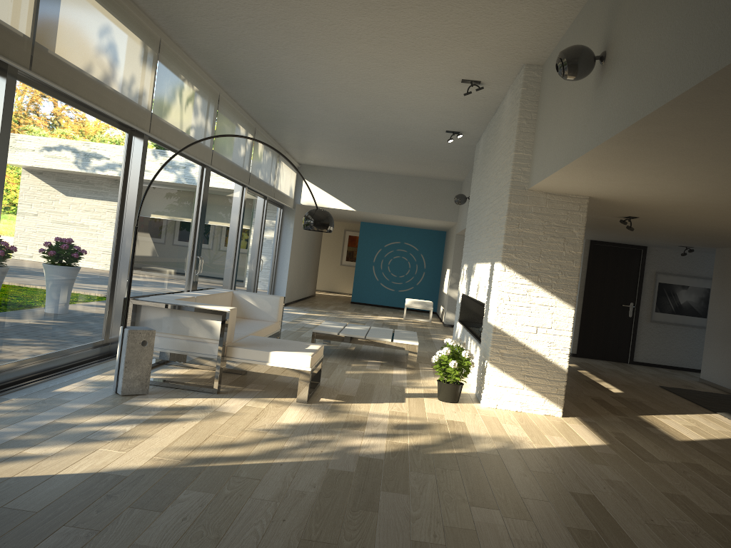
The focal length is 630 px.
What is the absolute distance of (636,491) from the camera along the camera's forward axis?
371 cm

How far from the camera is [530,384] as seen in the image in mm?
5573

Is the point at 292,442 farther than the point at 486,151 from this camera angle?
No

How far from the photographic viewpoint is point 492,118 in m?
7.51

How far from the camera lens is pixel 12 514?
249 cm

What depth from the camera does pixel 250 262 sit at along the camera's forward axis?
11.0 metres

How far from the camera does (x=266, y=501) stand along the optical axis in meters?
2.91

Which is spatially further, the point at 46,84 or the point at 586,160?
the point at 46,84

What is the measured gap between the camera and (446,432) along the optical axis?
4567 mm

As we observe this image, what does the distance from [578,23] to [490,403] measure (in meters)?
3.15

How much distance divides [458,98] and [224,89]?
2.91 m

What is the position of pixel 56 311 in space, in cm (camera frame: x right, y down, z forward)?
(-241, 36, 494)

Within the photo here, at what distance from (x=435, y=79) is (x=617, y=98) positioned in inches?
128

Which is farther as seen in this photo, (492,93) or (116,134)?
(492,93)

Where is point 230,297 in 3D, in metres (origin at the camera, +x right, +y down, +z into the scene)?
(-1.47, 0.34, 6.89)

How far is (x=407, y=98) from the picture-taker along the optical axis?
284 inches

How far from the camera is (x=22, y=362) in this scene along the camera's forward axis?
4555 millimetres

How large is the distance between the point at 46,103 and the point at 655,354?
9526 millimetres

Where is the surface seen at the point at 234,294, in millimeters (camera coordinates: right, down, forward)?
(-1442, 314, 6966)

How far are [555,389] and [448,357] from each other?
38.0 inches

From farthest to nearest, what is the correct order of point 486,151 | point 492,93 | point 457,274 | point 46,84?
point 457,274 → point 486,151 → point 492,93 → point 46,84

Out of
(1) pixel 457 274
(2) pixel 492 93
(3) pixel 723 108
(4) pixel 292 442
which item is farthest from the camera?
(1) pixel 457 274

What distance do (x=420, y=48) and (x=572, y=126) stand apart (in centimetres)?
184
